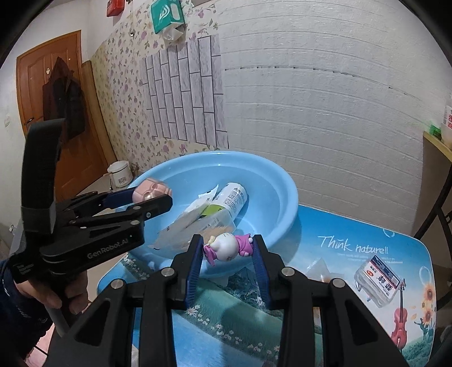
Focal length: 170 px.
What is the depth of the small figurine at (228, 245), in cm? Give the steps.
Real size ≈ 3.4 cm
Edges: (204, 253), (252, 239)
Size in the image = sqrt((252 - 204)^2 + (253 - 239)^2) = 50 px
Distance from the camera = focal length * real size / size in the image = 170 * 3.4 / 50 = 11.6 cm
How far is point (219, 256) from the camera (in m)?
0.11
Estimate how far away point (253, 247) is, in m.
0.11
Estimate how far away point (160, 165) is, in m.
0.31
